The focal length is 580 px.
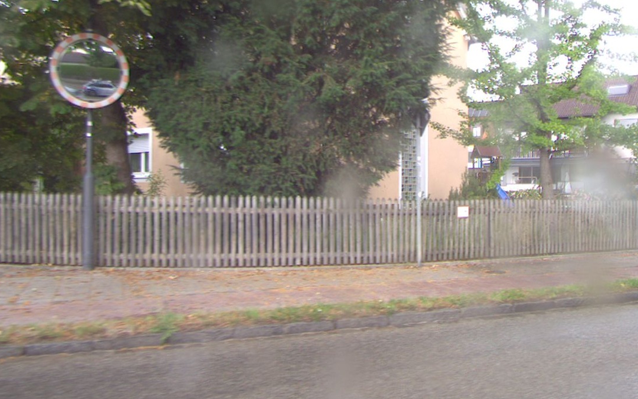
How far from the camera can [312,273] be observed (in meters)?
7.98

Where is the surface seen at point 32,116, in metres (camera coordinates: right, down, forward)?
(-4.69, -1.32, 9.72)

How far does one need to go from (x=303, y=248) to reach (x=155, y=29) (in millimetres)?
3900

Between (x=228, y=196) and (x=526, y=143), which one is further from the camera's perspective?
(x=526, y=143)

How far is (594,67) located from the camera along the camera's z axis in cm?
930

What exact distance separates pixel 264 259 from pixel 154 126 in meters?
2.90

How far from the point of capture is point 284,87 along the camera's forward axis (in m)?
8.32

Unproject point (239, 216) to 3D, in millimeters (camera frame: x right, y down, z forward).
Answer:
(-1220, 246, 8958)

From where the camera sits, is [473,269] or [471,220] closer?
[473,269]

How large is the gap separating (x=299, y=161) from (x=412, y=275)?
235 centimetres

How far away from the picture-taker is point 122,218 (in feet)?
31.4

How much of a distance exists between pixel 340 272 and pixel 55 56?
477 centimetres

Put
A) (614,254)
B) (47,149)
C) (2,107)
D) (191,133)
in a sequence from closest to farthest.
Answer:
(191,133) < (2,107) < (614,254) < (47,149)

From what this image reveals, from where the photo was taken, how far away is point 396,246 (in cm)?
924

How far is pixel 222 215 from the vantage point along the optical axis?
9.42m

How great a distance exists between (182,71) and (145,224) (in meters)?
2.14

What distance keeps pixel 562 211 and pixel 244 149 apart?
622 centimetres

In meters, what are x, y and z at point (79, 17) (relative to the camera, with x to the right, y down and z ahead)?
(-3.20, -2.34, 7.85)

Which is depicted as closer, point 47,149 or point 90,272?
point 90,272

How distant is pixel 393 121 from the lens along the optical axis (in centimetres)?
905

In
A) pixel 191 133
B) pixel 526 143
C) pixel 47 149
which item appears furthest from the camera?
pixel 526 143

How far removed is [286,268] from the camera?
8460mm

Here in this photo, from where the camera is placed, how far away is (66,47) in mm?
7842
